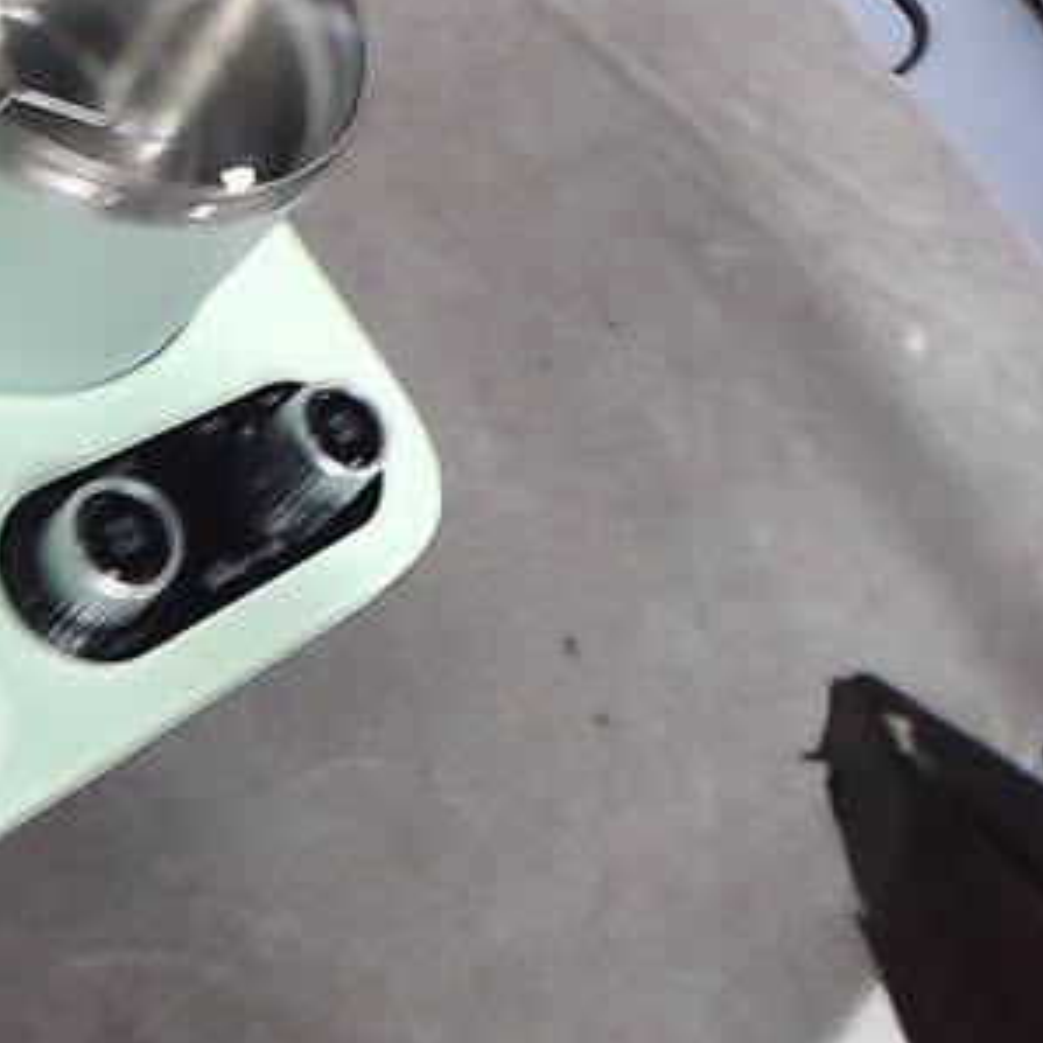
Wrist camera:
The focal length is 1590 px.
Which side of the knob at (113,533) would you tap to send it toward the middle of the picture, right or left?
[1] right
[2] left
2
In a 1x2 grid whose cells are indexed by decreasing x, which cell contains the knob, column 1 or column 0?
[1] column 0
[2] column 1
2
